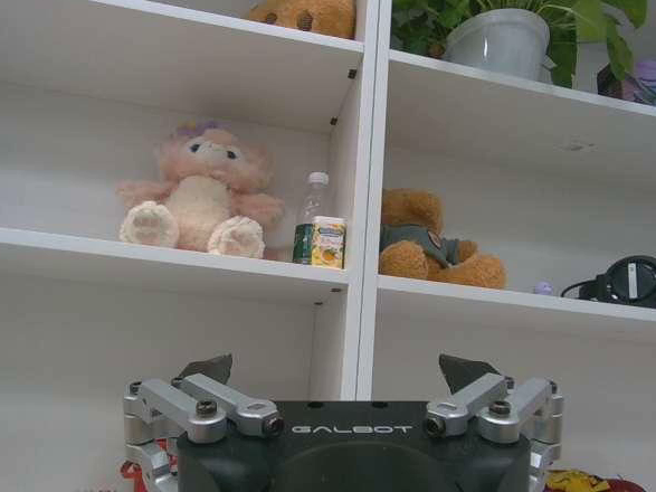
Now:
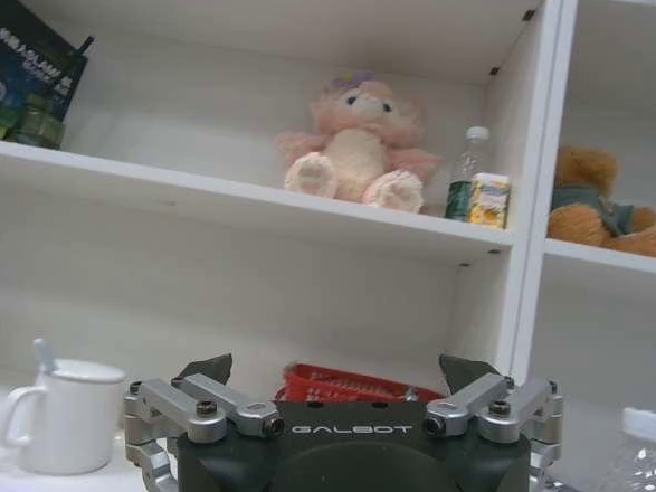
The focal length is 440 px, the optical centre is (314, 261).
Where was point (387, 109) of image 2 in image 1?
[231, 156]
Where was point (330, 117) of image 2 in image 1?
[173, 165]
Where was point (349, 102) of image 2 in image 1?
[193, 149]
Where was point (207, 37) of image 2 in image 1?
[38, 80]
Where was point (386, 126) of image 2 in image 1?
[230, 173]
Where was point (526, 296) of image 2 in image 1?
[365, 331]
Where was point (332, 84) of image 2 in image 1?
[176, 132]
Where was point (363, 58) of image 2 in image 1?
[209, 107]
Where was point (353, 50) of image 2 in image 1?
[198, 99]
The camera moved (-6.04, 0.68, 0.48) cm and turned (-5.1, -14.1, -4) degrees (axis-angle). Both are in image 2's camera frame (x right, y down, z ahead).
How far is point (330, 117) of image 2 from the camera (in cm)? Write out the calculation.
Match in image 1: (173, 165)
Lens distortion: small
With the camera's turn undone = (173, 165) rotated by (5.1, 14.1, 4) degrees = (292, 122)
Parallax in x = 292 − 330 = -38 px
Pixels from centre = 292 − 314 = -22 px
Depth = (focal length × move right − pixels from centre × move ahead) / parallax = (440 × (-6.04) − (-22) × 0.48) / (-38) = (-2657.6 − (-10.56)) / (-38) = -2647.04 / (-38) = 69.7 cm
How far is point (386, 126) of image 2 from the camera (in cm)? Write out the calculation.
Match in image 1: (230, 173)
Lens distortion: small
With the camera's turn undone = (230, 173) rotated by (5.1, 14.1, 4) degrees = (346, 131)
Parallax in x = 346 − 386 = -40 px
Pixels from centre = 346 − 314 = 32 px
Depth = (focal length × move right − pixels from centre × move ahead) / parallax = (440 × (-6.04) − 32 × 0.48) / (-40) = (-2657.6 − 15.36) / (-40) = -2672.96 / (-40) = 66.8 cm
